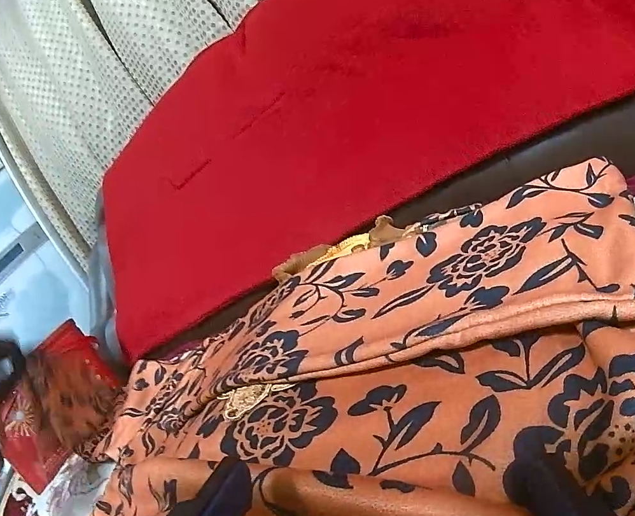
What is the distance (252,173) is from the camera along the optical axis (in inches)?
22.84

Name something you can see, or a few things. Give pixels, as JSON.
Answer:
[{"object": "glossy brown leather sofa", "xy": [600, 136]}, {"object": "red cloth", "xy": [410, 79]}, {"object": "orange garment", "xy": [441, 410]}, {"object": "curtain", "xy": [123, 28]}]

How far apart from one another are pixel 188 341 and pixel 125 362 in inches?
12.80

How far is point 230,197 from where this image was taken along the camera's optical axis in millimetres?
613

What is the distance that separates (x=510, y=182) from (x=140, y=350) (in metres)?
0.822

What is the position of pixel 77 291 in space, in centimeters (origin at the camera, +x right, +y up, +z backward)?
(-94.1, -7.1, -131.8)

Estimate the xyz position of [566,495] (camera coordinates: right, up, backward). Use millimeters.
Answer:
(57, -53, -64)

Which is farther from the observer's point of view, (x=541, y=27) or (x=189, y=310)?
(x=189, y=310)

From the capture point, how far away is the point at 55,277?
1270 millimetres

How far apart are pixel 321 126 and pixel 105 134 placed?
38.94 inches

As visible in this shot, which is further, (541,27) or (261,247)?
(261,247)

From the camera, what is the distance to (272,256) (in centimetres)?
55.2

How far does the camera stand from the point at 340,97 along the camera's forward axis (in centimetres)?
47.4

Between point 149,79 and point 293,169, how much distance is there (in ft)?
2.568

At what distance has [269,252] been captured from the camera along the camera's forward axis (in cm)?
55.6

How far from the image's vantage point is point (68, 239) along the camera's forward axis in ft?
4.396

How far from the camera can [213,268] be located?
0.641 meters
